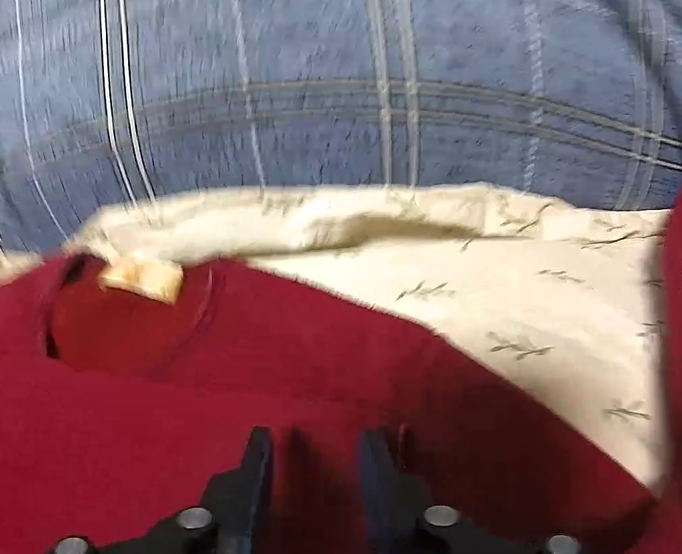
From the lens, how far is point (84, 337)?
18.3 centimetres

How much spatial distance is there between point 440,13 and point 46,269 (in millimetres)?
275

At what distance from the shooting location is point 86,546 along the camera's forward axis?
5.5 cm

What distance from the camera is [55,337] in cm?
18.3

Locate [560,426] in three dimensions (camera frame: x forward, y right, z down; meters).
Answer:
(0.120, 0.076, 0.048)

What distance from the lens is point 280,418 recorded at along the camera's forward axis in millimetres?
132

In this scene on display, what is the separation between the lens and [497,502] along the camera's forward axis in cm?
10.6

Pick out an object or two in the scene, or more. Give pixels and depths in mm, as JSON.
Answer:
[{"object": "pale label", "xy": [142, 279], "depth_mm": 202}]

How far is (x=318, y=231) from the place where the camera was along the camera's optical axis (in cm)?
22.2

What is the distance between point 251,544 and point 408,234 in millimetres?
180

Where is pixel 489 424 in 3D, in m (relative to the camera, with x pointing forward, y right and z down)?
(0.127, 0.051, 0.048)

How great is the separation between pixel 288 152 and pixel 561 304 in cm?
16.1

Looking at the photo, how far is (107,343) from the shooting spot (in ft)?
0.592

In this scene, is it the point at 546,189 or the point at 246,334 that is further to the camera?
the point at 546,189

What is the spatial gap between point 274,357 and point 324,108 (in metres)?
0.134

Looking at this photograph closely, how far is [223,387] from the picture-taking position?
155mm

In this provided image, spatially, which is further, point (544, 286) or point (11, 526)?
point (544, 286)
